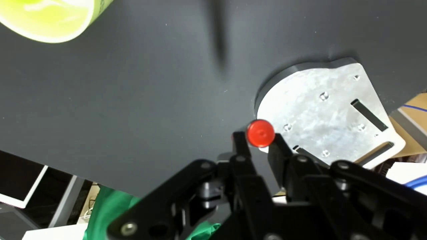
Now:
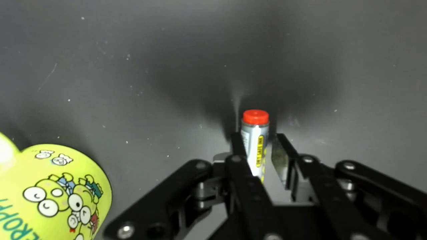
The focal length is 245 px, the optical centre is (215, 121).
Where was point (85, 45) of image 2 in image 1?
out of view
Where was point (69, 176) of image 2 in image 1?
out of view
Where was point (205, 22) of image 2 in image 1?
out of view
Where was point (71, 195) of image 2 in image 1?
out of view
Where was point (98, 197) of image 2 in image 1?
out of view
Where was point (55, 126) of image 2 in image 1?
out of view
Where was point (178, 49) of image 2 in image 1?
out of view
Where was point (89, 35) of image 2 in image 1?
out of view
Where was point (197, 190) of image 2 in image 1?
on the gripper
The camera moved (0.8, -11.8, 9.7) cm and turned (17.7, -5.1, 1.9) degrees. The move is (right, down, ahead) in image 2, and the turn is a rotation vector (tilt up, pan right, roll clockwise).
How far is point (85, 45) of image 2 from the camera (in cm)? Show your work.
In image 1: out of view, so can't triangulate
Estimated depth ≈ 16.2 cm
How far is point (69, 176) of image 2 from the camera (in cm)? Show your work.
In image 1: out of view, so can't triangulate
Estimated depth ≈ 16.5 cm
